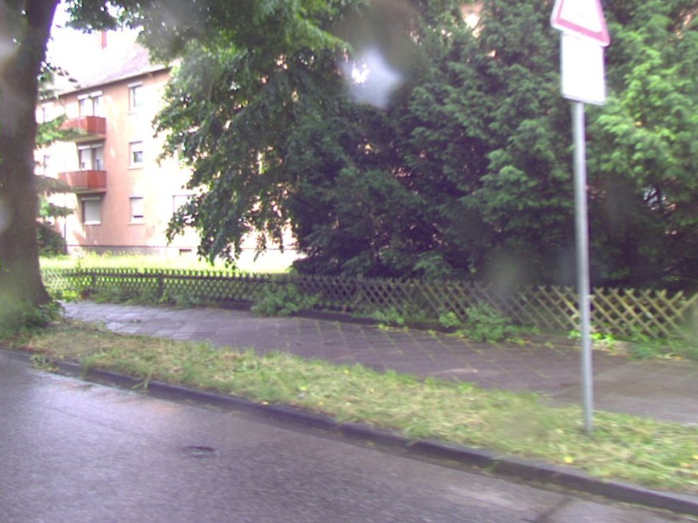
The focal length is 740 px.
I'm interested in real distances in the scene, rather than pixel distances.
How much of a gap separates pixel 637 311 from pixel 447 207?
145 inches

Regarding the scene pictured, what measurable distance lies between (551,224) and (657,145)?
1.95 metres

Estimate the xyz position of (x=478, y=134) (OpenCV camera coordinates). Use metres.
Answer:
(2.10, -2.01, 12.09)

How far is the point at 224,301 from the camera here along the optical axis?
1351 cm

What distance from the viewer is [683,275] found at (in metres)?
12.5

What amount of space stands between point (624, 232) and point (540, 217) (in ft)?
3.98

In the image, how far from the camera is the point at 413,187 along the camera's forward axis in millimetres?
13236

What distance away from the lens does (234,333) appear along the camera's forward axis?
426 inches

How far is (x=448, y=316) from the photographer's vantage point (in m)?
10.4

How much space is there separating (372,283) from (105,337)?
3965 mm

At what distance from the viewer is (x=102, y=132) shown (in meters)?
38.4

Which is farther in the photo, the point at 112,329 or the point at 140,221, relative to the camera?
the point at 140,221

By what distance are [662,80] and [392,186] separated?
5106mm

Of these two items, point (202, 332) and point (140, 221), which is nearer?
point (202, 332)

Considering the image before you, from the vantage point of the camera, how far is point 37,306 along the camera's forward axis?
421 inches

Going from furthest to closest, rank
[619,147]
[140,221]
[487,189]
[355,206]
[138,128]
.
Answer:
1. [140,221]
2. [138,128]
3. [355,206]
4. [487,189]
5. [619,147]

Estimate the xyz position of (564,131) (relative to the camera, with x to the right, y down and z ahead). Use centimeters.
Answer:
(281, -165, 974)

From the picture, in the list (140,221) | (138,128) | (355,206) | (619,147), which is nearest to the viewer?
(619,147)

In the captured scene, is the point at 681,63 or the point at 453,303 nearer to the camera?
the point at 681,63

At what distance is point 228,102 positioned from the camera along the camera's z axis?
17.9 metres

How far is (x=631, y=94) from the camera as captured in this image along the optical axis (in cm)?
907

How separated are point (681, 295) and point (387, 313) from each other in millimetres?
4168

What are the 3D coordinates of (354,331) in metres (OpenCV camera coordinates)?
(0.08, 0.99, 10.89)
